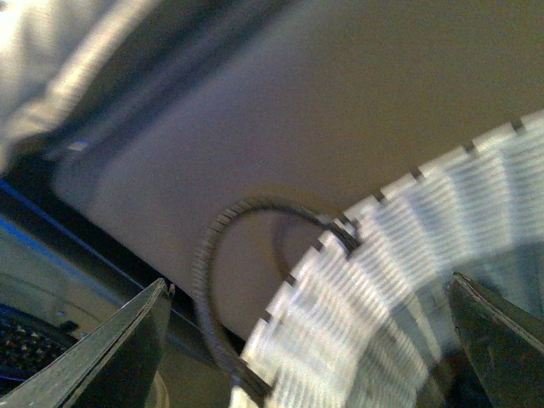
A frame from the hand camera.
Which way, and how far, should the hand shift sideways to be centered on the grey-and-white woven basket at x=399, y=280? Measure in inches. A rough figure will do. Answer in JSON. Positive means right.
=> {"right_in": 4}
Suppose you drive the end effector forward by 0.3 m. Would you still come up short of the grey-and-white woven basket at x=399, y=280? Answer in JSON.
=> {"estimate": false}
